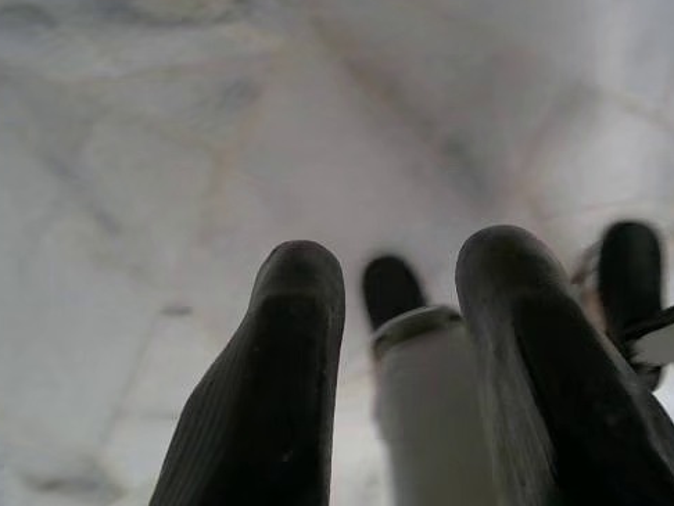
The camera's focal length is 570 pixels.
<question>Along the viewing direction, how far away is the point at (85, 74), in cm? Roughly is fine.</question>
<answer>61</answer>
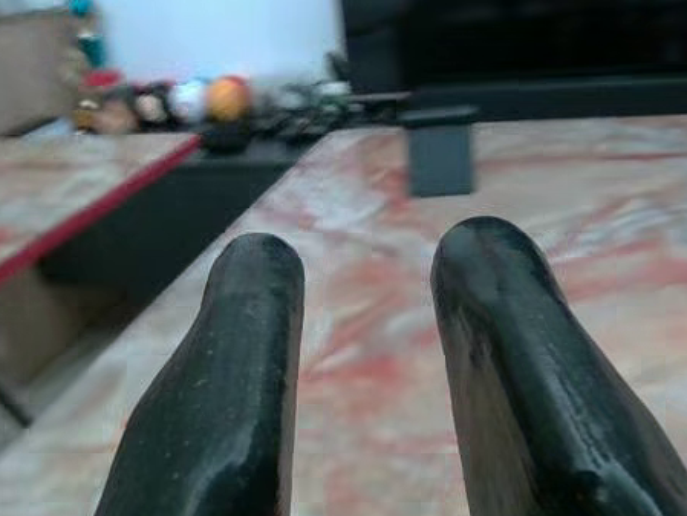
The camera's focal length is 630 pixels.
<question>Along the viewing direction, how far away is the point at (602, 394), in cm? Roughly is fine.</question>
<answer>6</answer>
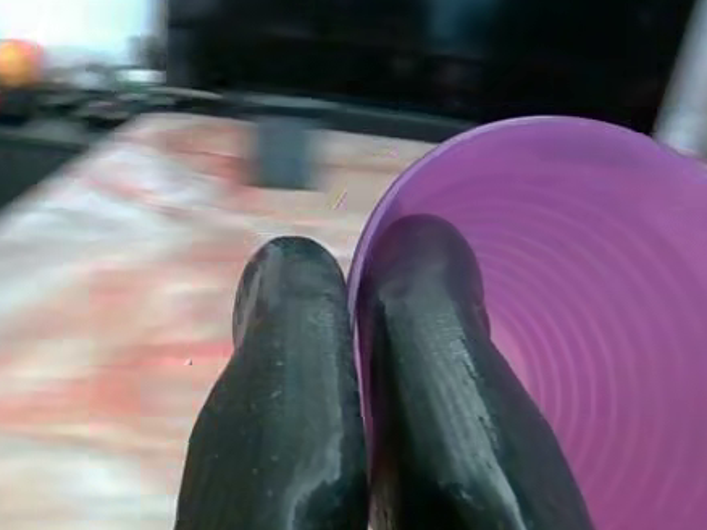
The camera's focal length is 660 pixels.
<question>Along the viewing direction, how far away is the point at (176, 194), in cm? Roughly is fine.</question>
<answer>53</answer>
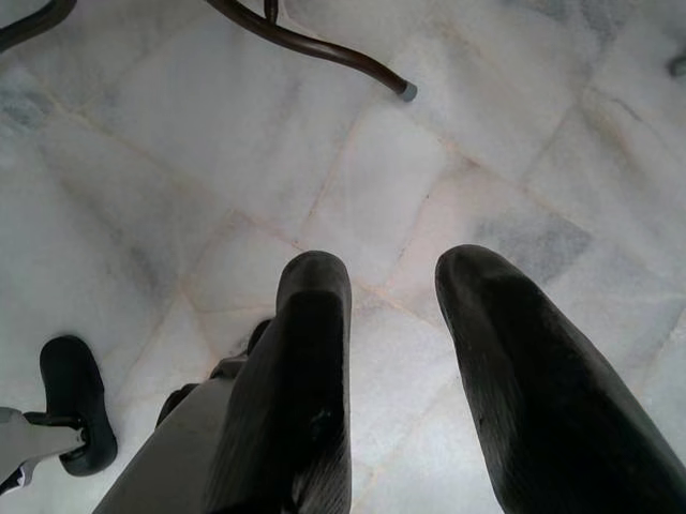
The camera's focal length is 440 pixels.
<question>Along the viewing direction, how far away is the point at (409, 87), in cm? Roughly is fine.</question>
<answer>63</answer>
